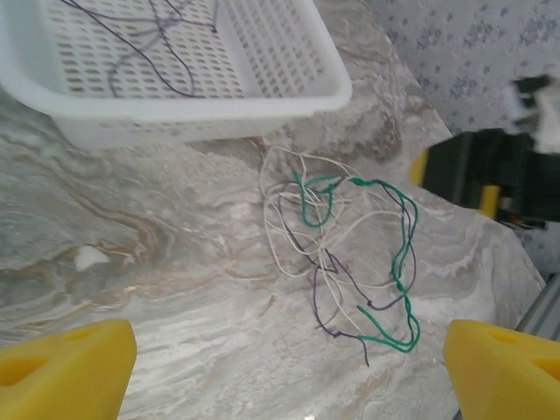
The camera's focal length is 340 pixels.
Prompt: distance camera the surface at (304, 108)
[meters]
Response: 0.27 meters

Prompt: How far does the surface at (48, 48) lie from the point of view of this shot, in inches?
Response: 12 inches

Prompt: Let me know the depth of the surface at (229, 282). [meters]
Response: 0.30 meters

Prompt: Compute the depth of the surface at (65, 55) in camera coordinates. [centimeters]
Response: 30 centimeters

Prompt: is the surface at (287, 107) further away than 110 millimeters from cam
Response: yes

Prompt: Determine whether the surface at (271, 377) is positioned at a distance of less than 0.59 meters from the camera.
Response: yes

